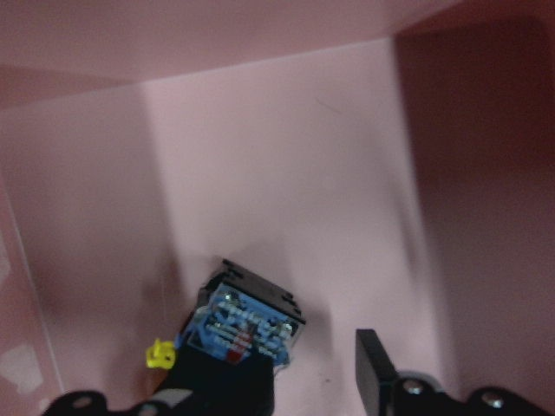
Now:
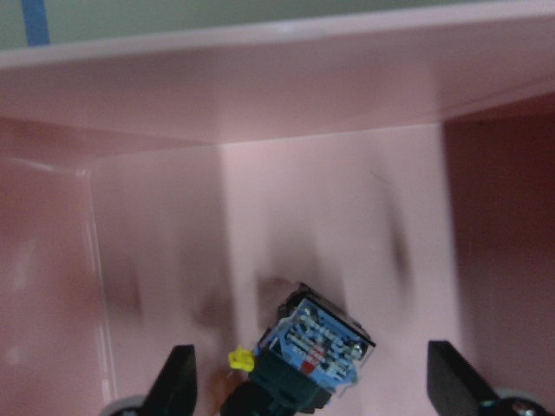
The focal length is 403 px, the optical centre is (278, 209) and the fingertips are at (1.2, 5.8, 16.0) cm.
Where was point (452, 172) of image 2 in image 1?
[407, 93]
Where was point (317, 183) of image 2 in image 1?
[259, 122]
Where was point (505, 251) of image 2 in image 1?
[471, 182]
